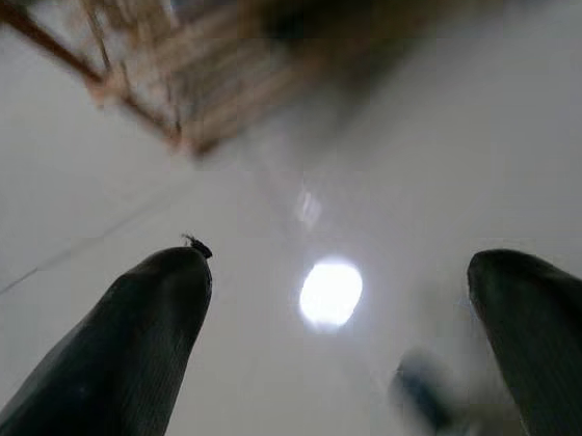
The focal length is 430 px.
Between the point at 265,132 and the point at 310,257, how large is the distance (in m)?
0.276

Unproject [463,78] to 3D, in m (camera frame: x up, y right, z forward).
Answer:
(0.288, 0.354, 0.847)

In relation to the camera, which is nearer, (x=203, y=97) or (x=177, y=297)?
(x=177, y=297)

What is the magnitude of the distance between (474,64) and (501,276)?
0.896 meters

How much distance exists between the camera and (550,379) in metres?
0.070

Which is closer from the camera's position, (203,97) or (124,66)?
(124,66)

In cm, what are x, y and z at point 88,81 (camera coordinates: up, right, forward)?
(16.4, -24.2, 50.9)

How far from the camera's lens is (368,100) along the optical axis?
846 mm

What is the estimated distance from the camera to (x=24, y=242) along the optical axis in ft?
3.116

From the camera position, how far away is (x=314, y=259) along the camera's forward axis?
74.4cm

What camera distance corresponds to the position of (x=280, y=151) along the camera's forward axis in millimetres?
833

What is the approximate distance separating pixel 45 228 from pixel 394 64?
829 mm

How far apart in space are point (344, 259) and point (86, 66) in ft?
1.561

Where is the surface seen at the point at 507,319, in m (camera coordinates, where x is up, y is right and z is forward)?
(-0.021, 0.044, 0.083)

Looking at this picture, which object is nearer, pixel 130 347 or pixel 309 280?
pixel 130 347

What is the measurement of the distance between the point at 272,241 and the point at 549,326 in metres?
0.713

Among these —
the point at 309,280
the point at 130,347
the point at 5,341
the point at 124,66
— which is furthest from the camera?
the point at 5,341

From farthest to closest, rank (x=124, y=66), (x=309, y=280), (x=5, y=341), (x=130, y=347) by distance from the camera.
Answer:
(x=5, y=341) → (x=309, y=280) → (x=124, y=66) → (x=130, y=347)

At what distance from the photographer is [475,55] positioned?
0.849 metres

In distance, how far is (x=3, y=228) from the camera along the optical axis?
38.22 inches

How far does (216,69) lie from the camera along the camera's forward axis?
2.728 feet

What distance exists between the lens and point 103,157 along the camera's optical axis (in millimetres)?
895

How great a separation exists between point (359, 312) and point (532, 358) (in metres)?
0.641
